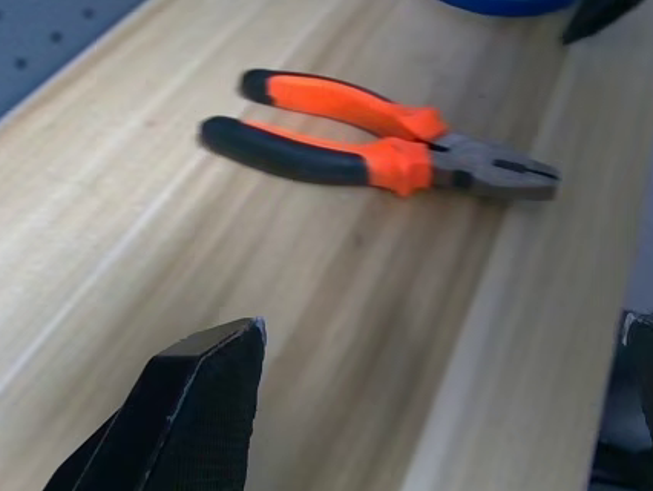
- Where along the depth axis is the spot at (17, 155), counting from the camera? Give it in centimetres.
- 30.2 centimetres
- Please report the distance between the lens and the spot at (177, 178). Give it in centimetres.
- 28.8 centimetres
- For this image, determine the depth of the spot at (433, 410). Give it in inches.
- 8.2 inches
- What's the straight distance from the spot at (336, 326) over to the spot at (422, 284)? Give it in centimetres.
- 3.9 centimetres
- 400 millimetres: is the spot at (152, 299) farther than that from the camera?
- nope
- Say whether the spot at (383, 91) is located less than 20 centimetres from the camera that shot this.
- nope
